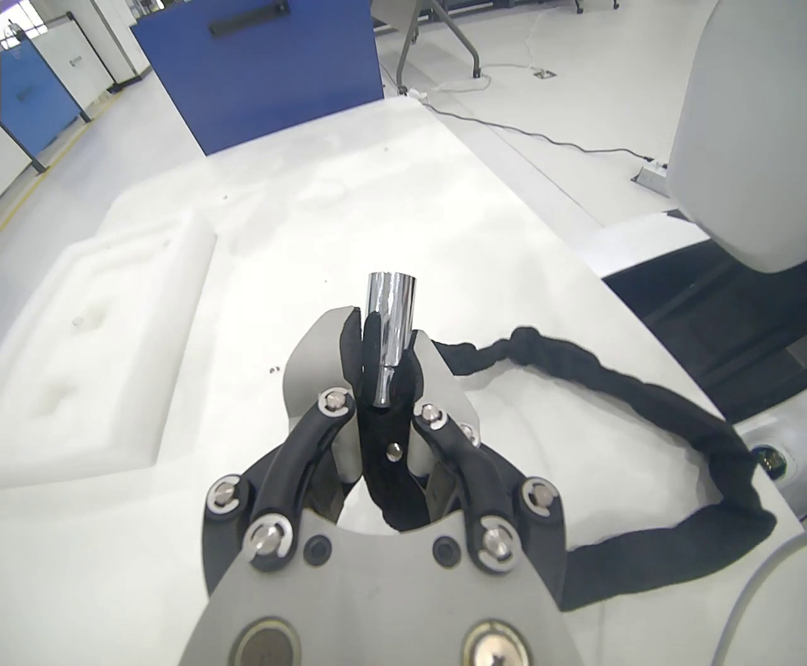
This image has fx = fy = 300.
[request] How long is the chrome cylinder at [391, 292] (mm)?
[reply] Around 49 mm long.
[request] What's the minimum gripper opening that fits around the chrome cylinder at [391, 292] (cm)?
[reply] The chrome cylinder at [391, 292]: about 1.7 cm.
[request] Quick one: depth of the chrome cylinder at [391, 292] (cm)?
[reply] Around 11.1 cm.
